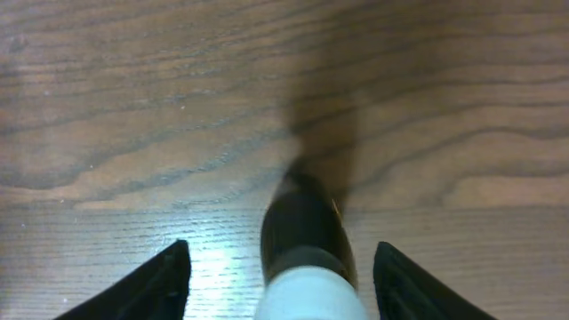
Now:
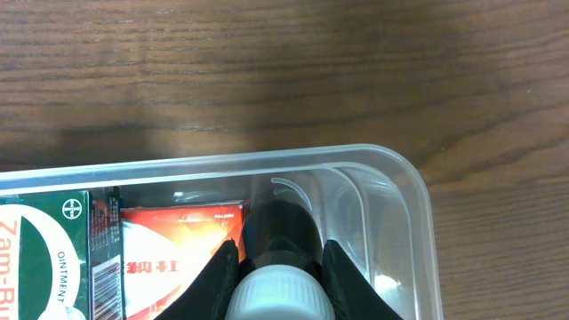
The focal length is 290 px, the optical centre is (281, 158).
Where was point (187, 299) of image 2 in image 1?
on the gripper
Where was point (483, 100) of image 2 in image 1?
[132, 116]
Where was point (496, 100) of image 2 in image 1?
[147, 117]
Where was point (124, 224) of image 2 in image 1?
out of view
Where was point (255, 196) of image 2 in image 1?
out of view
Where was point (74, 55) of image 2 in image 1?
out of view
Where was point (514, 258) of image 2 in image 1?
hidden
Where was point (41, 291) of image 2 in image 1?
out of view
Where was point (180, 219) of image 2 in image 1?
out of view
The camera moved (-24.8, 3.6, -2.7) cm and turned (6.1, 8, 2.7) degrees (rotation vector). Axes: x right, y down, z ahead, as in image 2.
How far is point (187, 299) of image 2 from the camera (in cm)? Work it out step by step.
Match in image 1: it moves with the camera, so can't triangulate
Depth: about 5.9 cm
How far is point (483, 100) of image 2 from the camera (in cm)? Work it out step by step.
Match in image 1: (132, 116)
Lens distortion: small
With the camera's turn undone = (132, 116) rotated by (-6.1, -8, -2.7) degrees = (77, 153)
Shift in x = 77 - 483 = -406 px
Pixels from centre = 77 - 281 = -204 px
Depth = (focal length * move right - pixels from centre * move ahead) / shift = (290 * (-24.8) - (-204) * (-2.7)) / (-406) = (-7192 - 550.8) / (-406) = -7742.8 / (-406) = 19.1 cm
